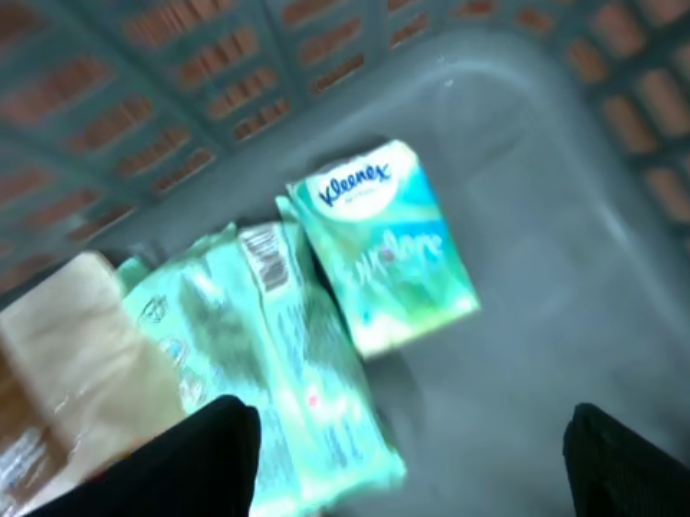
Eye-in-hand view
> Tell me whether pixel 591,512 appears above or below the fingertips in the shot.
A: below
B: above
A
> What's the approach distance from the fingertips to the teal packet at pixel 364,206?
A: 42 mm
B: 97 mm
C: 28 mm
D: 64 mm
B
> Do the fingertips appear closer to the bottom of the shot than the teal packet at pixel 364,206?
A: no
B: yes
B
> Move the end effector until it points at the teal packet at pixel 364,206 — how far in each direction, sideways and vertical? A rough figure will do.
16 mm left; 13 mm up.
